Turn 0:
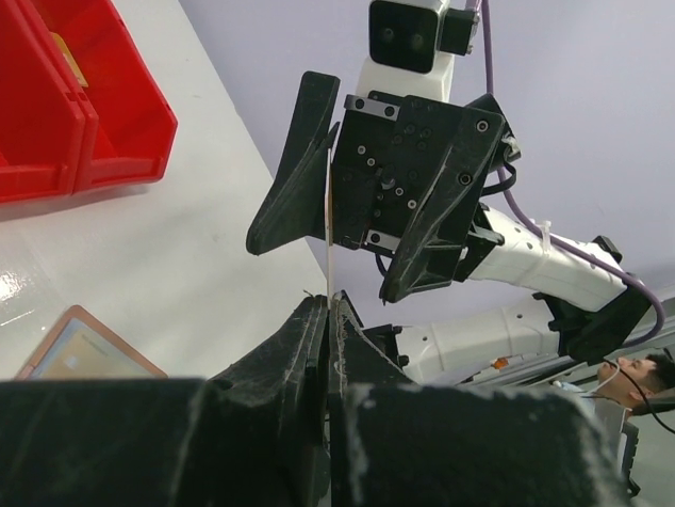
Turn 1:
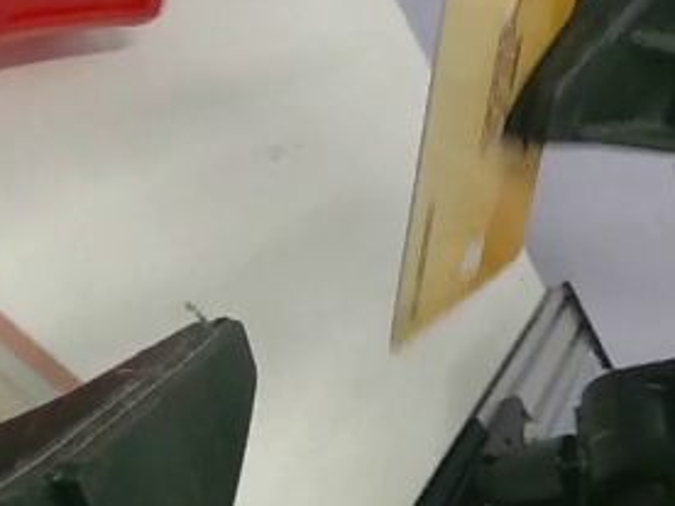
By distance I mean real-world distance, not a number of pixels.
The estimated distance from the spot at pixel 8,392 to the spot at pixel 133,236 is 0.105 meters.
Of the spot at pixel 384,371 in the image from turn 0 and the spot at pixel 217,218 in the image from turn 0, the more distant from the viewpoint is the spot at pixel 217,218 in the image from turn 0.
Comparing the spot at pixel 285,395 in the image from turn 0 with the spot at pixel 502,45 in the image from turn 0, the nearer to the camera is the spot at pixel 285,395 in the image from turn 0.
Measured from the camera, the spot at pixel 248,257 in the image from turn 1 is 0.497 meters away.
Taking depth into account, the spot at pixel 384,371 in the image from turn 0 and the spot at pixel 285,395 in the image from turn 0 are 0.024 meters apart.
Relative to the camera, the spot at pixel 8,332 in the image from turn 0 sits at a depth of 0.276 meters.
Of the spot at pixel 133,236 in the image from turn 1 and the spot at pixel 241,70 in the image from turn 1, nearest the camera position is the spot at pixel 133,236 in the image from turn 1.
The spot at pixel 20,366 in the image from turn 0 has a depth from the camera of 0.275 meters.
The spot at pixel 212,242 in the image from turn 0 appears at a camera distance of 0.529 meters.
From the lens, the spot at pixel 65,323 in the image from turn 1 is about 0.391 meters away.
